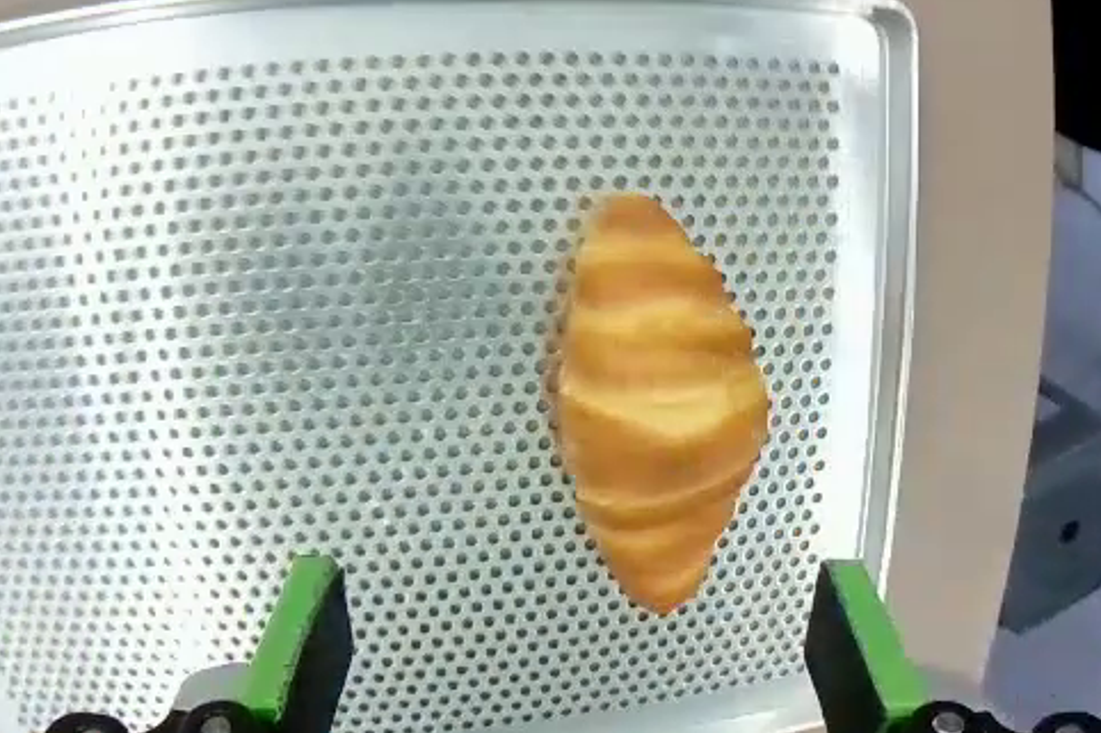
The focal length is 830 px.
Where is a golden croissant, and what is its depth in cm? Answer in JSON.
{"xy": [659, 380], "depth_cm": 24.5}
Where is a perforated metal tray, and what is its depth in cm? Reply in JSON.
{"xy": [206, 261], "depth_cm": 25.3}
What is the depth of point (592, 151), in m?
0.27
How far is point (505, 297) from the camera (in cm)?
27.6
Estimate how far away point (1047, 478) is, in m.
0.94
